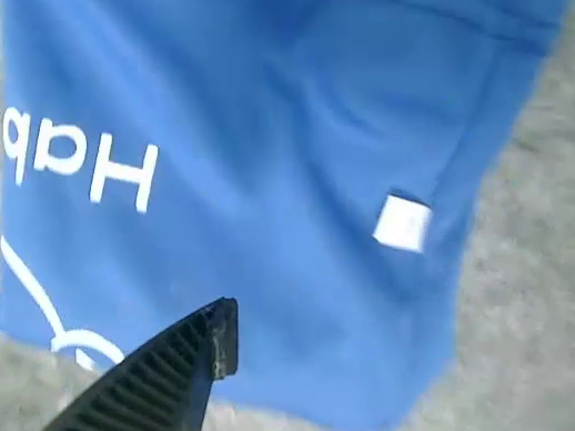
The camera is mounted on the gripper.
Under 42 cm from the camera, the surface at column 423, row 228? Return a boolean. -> True
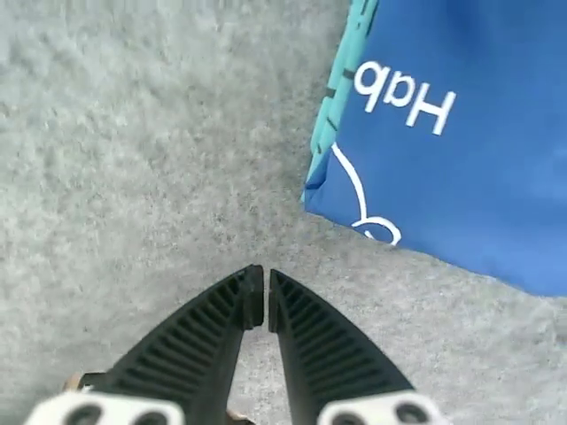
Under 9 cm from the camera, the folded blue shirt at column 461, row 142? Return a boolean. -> False
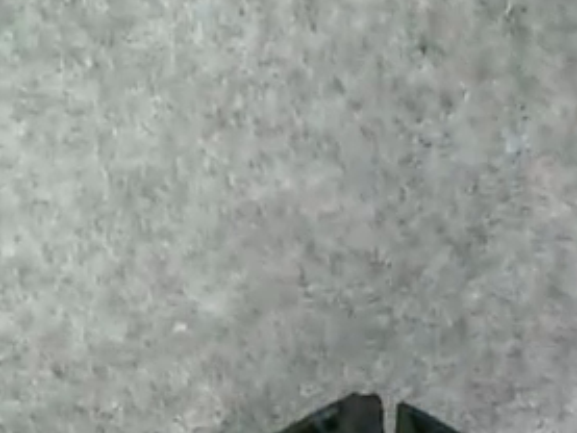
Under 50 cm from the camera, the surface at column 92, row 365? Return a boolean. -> True
